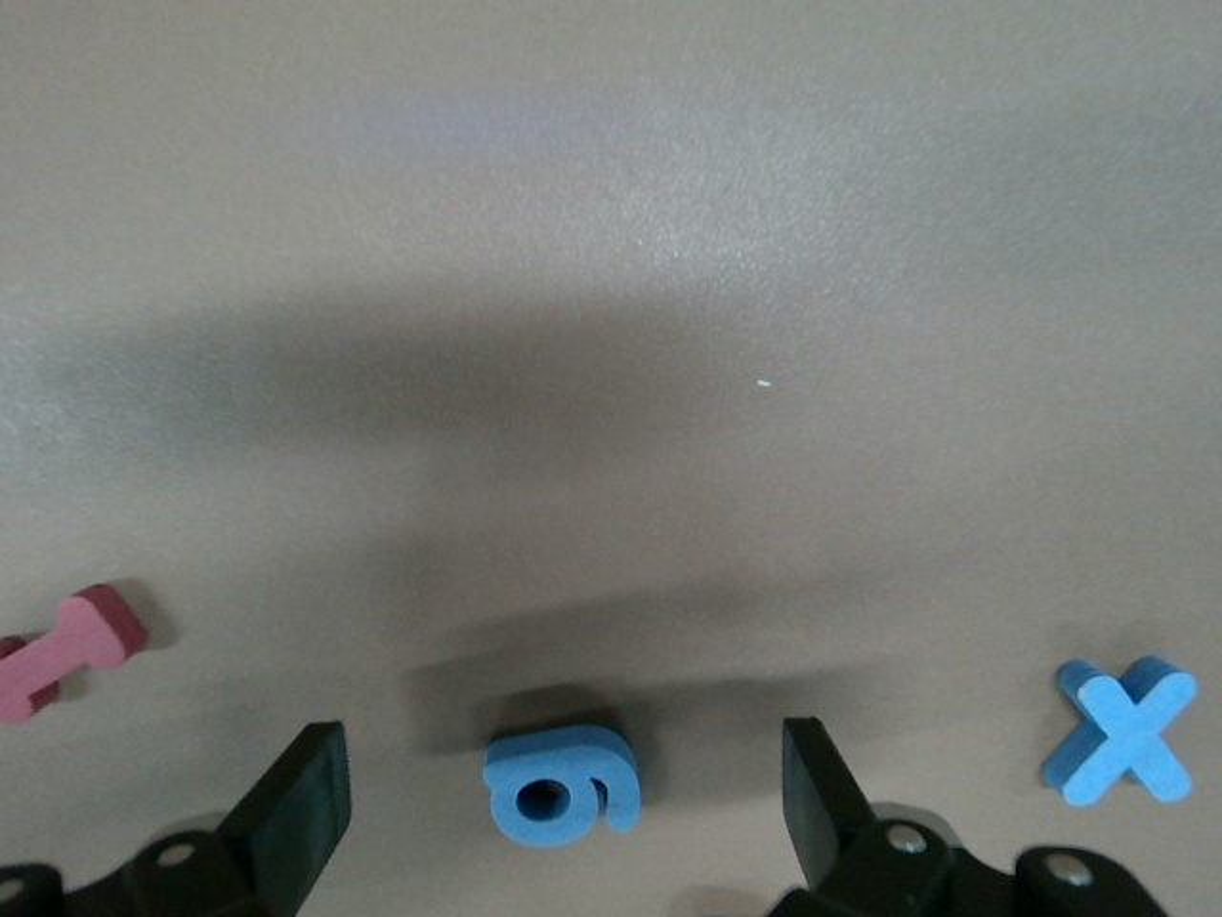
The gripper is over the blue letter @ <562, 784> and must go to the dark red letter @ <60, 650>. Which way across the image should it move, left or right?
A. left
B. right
A

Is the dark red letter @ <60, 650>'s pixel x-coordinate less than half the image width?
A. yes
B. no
A

